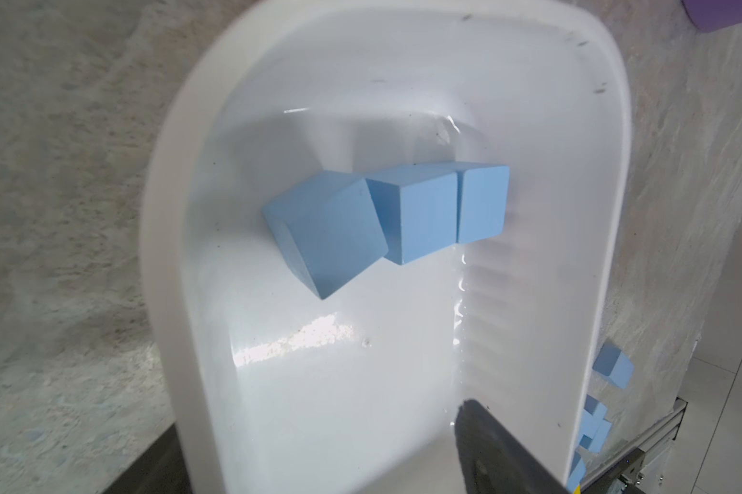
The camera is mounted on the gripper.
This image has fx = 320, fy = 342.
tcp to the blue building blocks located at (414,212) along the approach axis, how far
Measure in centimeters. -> The blue building blocks located at (414,212) is 3.7 centimeters ahead.
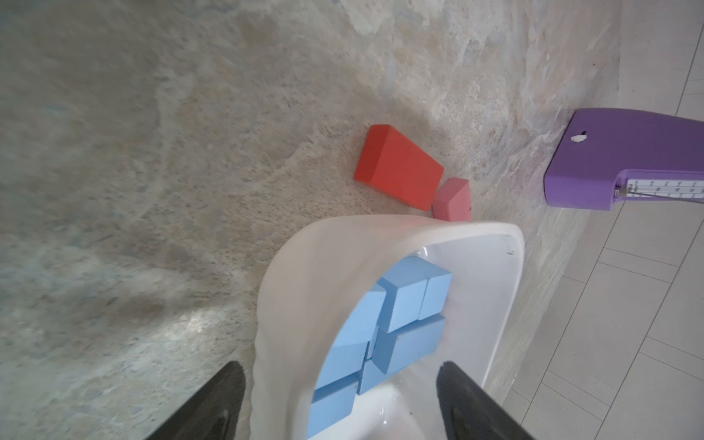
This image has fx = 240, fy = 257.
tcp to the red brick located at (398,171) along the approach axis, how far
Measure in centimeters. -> The red brick located at (398,171) is 7.0 centimeters ahead.
